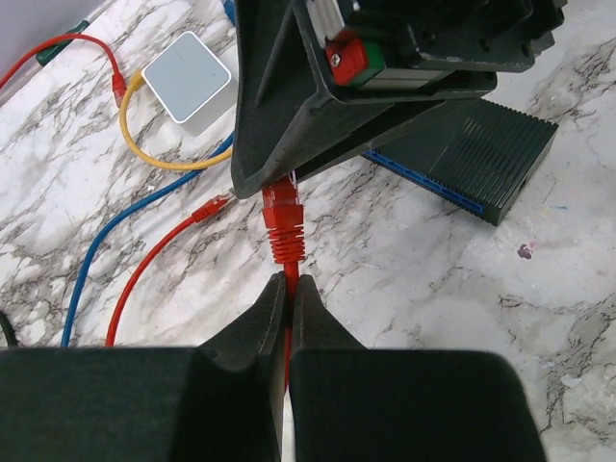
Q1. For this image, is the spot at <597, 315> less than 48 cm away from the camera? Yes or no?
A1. yes

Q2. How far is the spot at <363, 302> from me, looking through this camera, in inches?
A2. Its depth is about 10.2 in.

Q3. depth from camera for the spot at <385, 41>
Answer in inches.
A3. Around 2.6 in.

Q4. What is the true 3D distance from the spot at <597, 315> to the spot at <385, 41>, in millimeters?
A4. It's about 225 mm.

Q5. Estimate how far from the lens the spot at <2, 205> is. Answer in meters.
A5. 0.435 m from the camera.

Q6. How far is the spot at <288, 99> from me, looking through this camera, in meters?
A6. The camera is 0.108 m from the spot at <288, 99>.

